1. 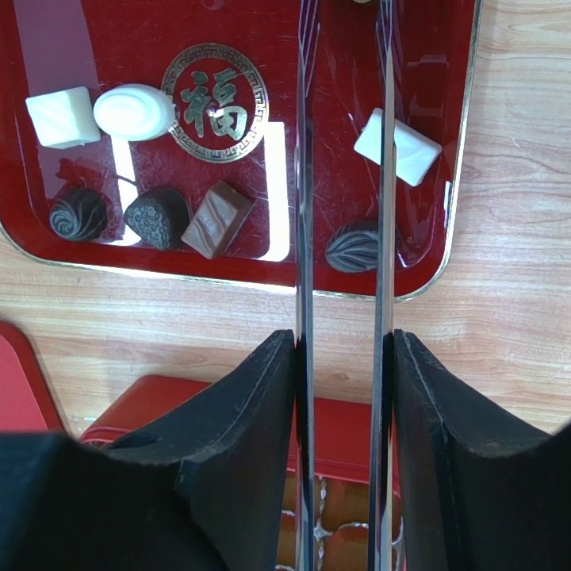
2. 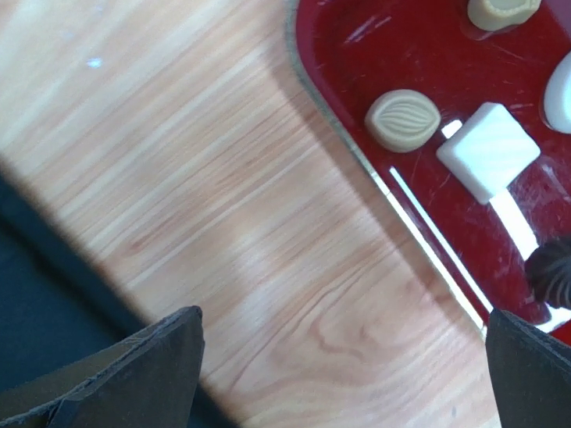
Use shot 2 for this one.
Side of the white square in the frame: right.
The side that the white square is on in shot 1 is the left.
